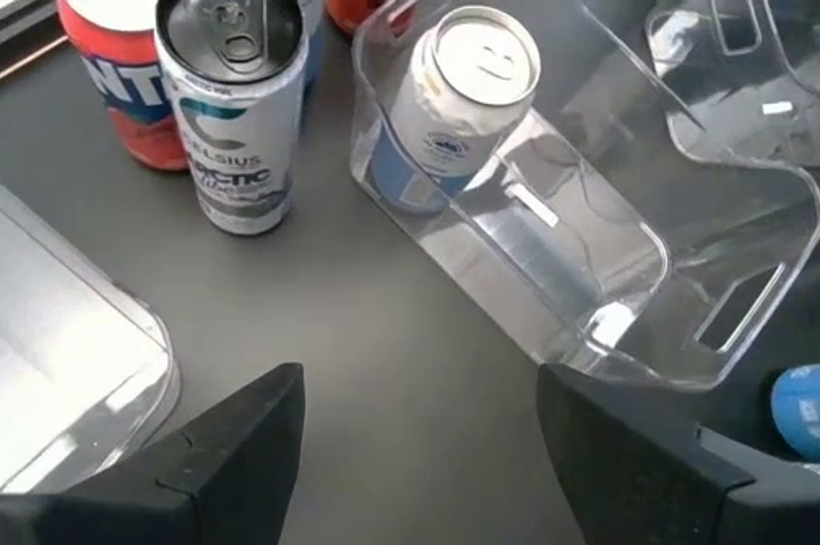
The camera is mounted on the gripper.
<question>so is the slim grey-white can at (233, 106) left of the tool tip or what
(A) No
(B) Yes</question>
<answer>B</answer>
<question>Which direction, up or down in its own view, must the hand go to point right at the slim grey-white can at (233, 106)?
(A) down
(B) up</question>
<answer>B</answer>
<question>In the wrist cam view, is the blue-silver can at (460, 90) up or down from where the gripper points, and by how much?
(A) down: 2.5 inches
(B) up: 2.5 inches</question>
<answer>B</answer>
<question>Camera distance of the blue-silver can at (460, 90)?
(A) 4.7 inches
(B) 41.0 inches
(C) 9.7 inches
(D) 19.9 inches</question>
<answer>C</answer>
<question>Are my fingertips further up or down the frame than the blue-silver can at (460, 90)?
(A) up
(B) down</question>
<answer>B</answer>
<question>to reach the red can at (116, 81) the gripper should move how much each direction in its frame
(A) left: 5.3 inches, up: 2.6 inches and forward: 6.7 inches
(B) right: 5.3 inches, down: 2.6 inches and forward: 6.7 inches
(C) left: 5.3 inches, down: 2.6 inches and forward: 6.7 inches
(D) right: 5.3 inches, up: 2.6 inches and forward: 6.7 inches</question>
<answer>A</answer>
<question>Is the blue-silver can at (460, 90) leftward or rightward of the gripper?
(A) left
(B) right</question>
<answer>B</answer>
